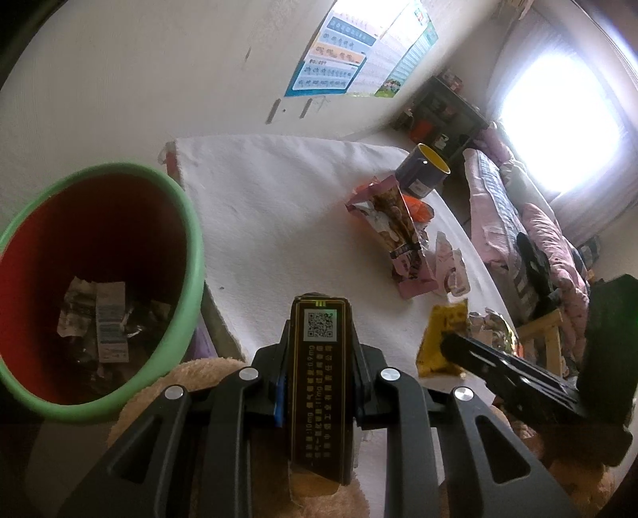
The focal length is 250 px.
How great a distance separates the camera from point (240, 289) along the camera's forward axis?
204 mm

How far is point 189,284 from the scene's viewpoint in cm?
15.4

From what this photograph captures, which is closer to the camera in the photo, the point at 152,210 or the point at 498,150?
the point at 152,210

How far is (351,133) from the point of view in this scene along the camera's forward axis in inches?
50.95

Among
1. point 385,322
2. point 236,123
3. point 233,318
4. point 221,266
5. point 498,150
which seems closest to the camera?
point 233,318

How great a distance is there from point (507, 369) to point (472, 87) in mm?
2777

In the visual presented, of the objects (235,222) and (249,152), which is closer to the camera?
(235,222)

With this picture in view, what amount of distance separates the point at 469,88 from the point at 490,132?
62.7cm

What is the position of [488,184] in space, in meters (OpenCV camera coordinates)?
(0.850, -0.425, 0.962)

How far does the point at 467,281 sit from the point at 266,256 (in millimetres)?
296

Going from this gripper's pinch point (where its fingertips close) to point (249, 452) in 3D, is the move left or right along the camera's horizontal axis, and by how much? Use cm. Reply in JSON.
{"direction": "left", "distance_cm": 1.9}

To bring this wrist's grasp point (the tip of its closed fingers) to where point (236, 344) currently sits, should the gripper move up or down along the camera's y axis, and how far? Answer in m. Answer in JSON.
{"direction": "down", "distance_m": 0.021}

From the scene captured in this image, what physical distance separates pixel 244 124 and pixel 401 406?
2.201ft

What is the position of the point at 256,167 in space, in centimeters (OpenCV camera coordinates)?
(-8.0, -13.1, 28.9)

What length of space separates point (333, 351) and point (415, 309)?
0.237 meters

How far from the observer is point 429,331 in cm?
16.5

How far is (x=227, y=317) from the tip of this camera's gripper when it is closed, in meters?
0.087

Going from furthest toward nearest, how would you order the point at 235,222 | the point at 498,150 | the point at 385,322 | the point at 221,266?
the point at 498,150
the point at 385,322
the point at 235,222
the point at 221,266

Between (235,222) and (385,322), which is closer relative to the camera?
(235,222)

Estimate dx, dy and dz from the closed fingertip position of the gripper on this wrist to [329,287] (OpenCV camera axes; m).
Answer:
(0.011, -0.015, 0.119)

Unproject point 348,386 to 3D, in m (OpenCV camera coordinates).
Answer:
(0.011, 0.042, 0.081)

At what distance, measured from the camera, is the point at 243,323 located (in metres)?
0.188

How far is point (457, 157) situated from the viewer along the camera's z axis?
191.2 centimetres

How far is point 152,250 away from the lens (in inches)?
9.29

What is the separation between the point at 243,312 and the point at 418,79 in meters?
2.026

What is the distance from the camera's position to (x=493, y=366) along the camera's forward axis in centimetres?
11.1

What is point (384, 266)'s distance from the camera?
30.4cm
